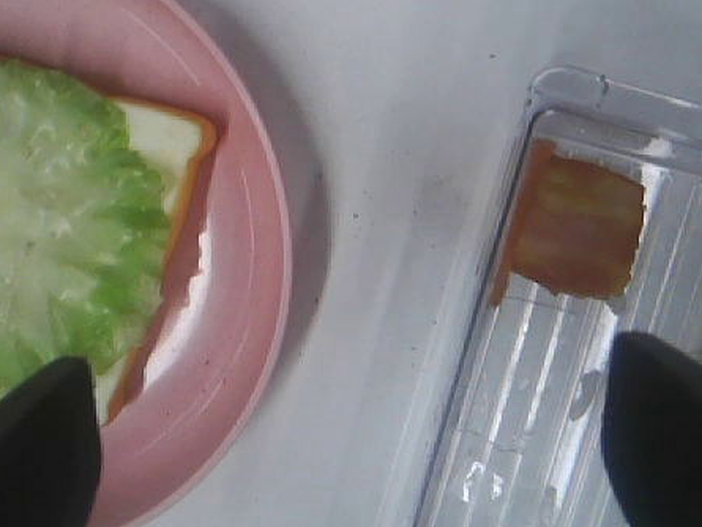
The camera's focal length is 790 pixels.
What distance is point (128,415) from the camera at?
290 millimeters
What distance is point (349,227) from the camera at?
284 millimeters
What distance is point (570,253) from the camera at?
278 millimeters
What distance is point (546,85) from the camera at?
248 millimeters
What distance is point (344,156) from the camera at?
280 millimeters
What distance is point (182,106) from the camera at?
271 millimeters
